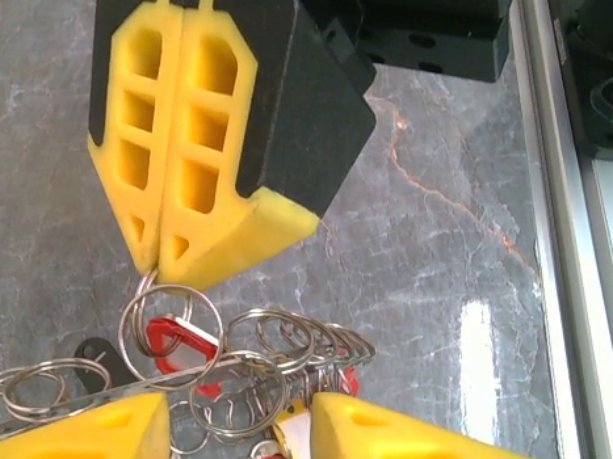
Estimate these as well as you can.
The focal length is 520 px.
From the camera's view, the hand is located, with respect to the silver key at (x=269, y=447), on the left.
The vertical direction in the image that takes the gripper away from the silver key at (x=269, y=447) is up.
